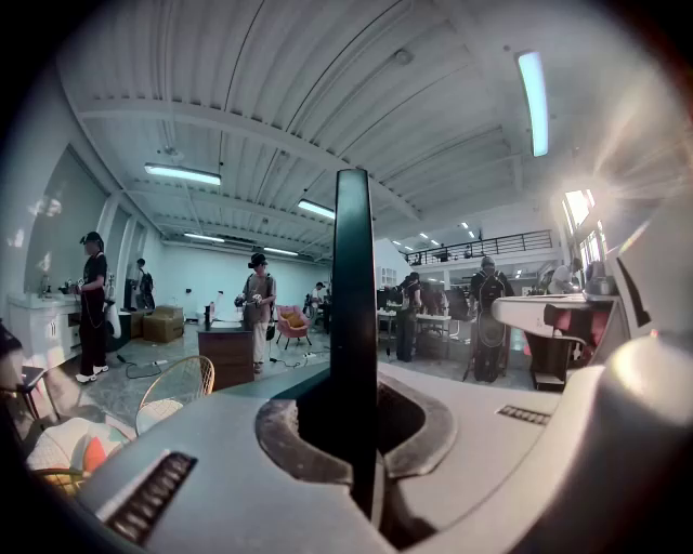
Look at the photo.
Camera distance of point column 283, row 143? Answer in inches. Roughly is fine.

Point column 283, row 143 sits about 56 inches away.

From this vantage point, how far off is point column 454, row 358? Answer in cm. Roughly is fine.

244 centimeters from the camera.

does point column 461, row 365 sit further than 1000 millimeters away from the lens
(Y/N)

Y

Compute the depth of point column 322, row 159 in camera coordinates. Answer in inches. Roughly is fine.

The camera is 68 inches from point column 322, row 159.

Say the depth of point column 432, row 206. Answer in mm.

About 2817 millimeters from the camera.

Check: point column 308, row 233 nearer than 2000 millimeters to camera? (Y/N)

N

